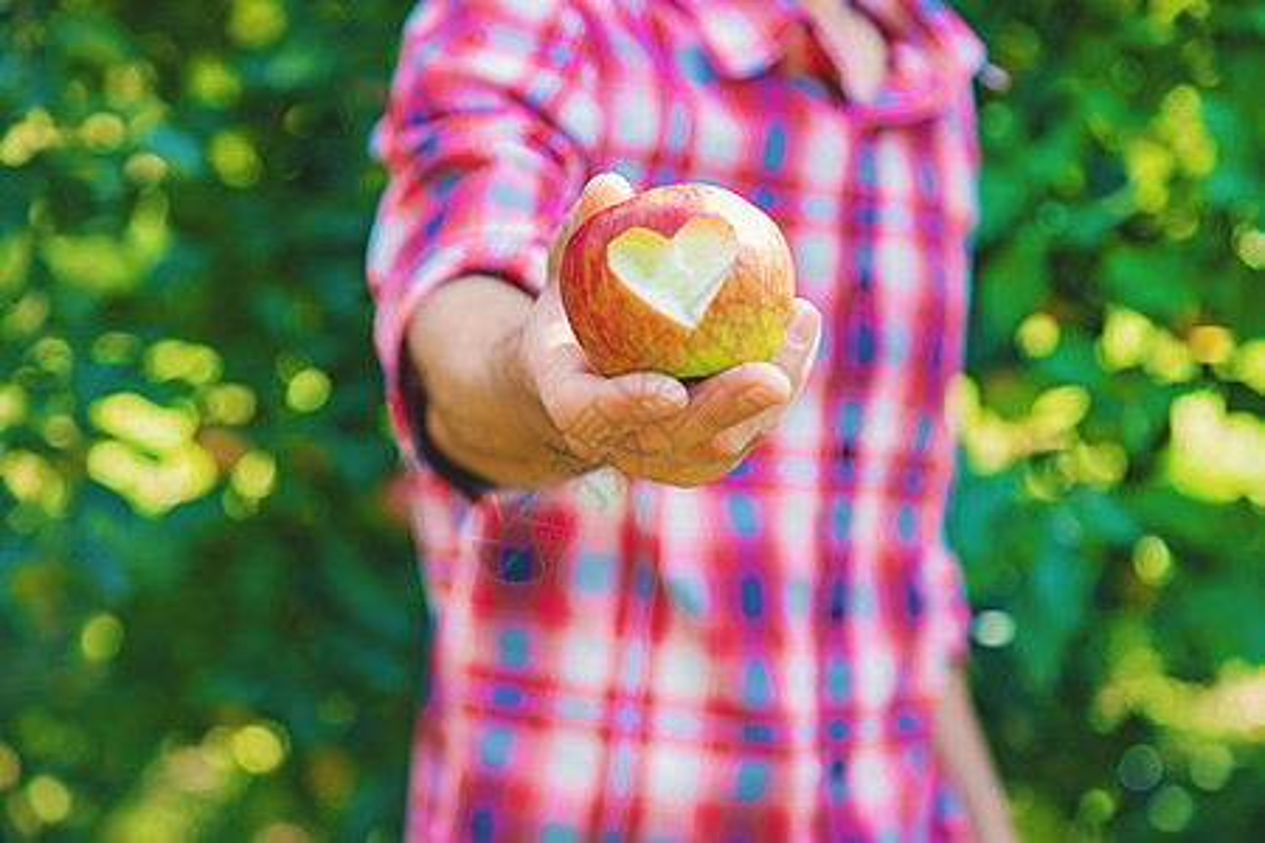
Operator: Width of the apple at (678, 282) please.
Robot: 7.8 centimetres
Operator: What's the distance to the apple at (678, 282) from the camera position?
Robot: 74.0 centimetres
